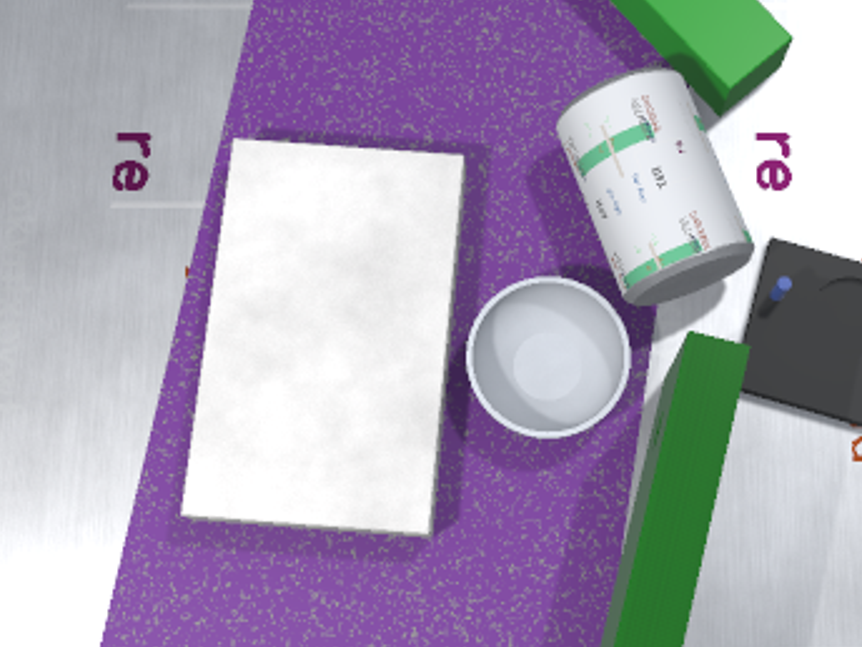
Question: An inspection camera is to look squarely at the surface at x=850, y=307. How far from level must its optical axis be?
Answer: About 90 deg.

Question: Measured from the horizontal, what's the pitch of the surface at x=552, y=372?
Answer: About 0 deg.

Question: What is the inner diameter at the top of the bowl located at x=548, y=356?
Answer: About 8.0 centimetres.

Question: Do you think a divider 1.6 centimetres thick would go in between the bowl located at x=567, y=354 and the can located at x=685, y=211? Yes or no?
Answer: No.

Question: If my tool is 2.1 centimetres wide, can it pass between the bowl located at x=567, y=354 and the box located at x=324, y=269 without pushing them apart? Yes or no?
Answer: No.

